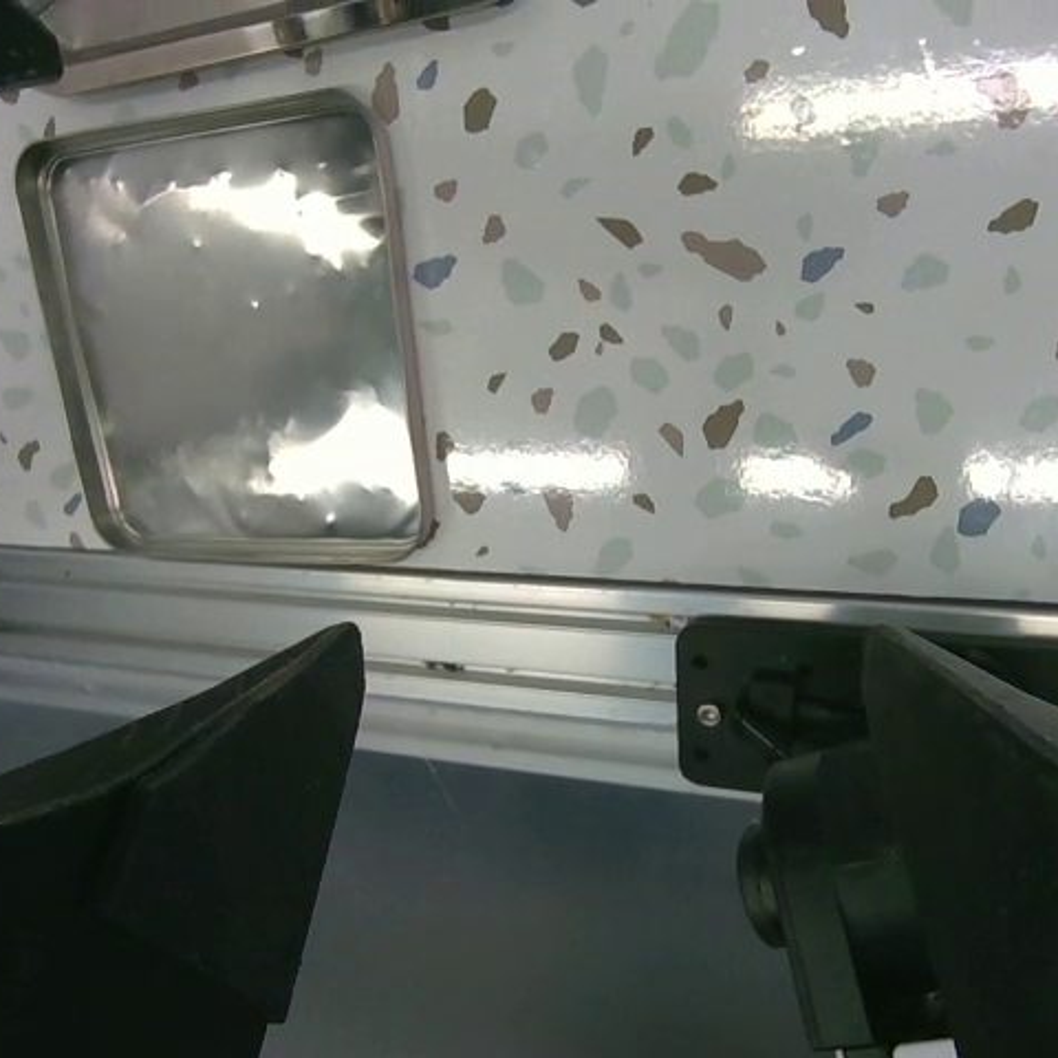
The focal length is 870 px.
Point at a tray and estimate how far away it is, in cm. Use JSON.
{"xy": [217, 254], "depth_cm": 36.7}
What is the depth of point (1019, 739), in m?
0.093
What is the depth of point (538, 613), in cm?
36.6
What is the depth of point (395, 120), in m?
0.328
